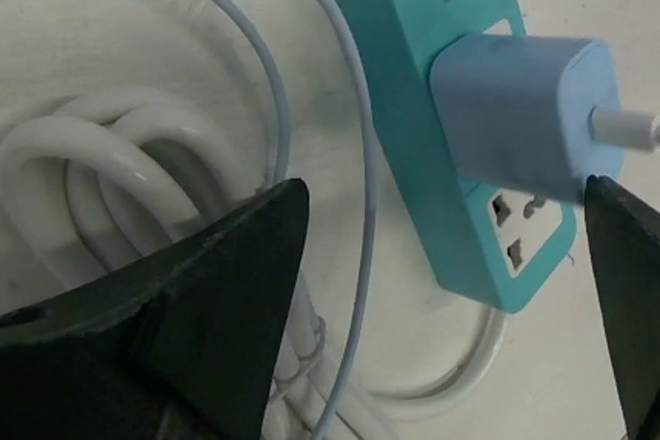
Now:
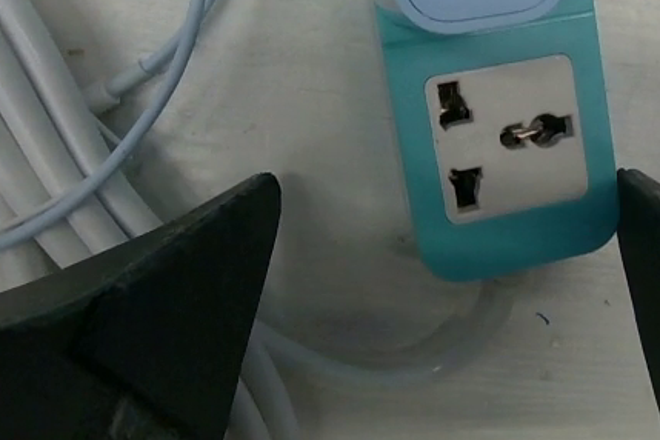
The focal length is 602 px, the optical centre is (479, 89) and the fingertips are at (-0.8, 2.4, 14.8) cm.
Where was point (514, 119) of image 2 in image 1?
[527, 200]
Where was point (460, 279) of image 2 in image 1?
[516, 311]
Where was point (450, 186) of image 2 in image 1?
[508, 258]
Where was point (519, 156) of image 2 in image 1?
[533, 220]
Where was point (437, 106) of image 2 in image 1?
[494, 215]
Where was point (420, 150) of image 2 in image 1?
[491, 244]
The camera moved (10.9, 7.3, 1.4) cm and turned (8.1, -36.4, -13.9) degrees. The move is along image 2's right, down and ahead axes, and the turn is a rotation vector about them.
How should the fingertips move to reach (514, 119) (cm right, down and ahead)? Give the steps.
Same point in image 1: (527, 200)
Lens distortion: small
With the camera's turn undone = (527, 200) rotated by (-8.1, 36.4, 13.9) degrees = (953, 412)
Disparity in x = 953 − 514 = 439 px
Pixels from centre = 953 − 479 = 474 px
Depth = (focal length × move right − pixels from centre × move ahead) ÷ disparity = (602 × 10.9 − 474 × 1.4) ÷ 439 = (6561.8 − 663.6) ÷ 439 = 5898.2 ÷ 439 = 13.4 cm
Right of the camera = (x − centre x) × depth ÷ focal length = (514 − 479) × 13.4 ÷ 602 = 0.8 cm
Down from the camera = (y − centre y) × depth ÷ focal length = (119 − 89) × 13.4 ÷ 602 = 0.7 cm
Offset = (right, down, depth) − fingertips = (0.8, 0.7, 13.4) − (-0.8, 2.4, 14.8) = (1.6, -1.7, -1.4) cm
Between the fingers? no
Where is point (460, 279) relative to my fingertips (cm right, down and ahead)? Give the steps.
Same point in image 1: (516, 311)
Lens distortion: small
With the camera's turn undone = (516, 311) rotated by (-8.1, 36.4, 13.9) degrees = (901, 554)
Disparity in x = 901 − 460 = 441 px
Pixels from centre = 901 − 479 = 422 px
Depth = (focal length × move right − pixels from centre × move ahead) ÷ disparity = (602 × 10.9 − 422 × 1.4) ÷ 441 = (6561.8 − 590.8) ÷ 441 = 5971 ÷ 441 = 13.5 cm
Right of the camera = (x − centre x) × depth ÷ focal length = (460 − 479) × 13.5 ÷ 602 = -0.4 cm
Down from the camera = (y − centre y) × depth ÷ focal length = (279 − 89) × 13.5 ÷ 602 = 4.3 cm
Offset = (right, down, depth) − fingertips = (-0.4, 4.3, 13.5) − (-0.8, 2.4, 14.8) = (0.4, 1.9, -1.3) cm
Between the fingers? yes
